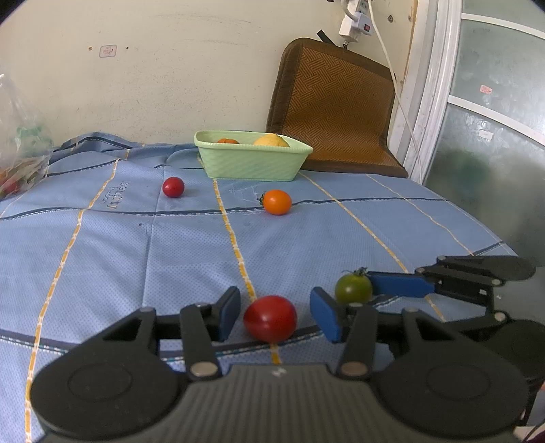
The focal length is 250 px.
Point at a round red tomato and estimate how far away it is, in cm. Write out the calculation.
Pixel: (269, 319)
Opposite edges: (254, 301), (289, 336)
Apparent size = √((289 - 254)² + (336 - 301)²) = 49 px
Physical size ≈ 2.8 cm
Distance = focal length × physical size / apparent size = 250 × 2.8 / 49 = 14.3 cm
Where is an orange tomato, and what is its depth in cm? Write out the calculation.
Pixel: (277, 202)
Opposite edges: (268, 191), (285, 213)
Apparent size = √((285 - 268)² + (213 - 191)²) = 28 px
Physical size ≈ 2.9 cm
Distance = focal length × physical size / apparent size = 250 × 2.9 / 28 = 25.9 cm
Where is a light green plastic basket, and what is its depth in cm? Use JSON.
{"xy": [245, 160], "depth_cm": 32.3}
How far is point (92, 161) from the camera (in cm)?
32.6
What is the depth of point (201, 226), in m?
0.229
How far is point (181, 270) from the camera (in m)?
0.176
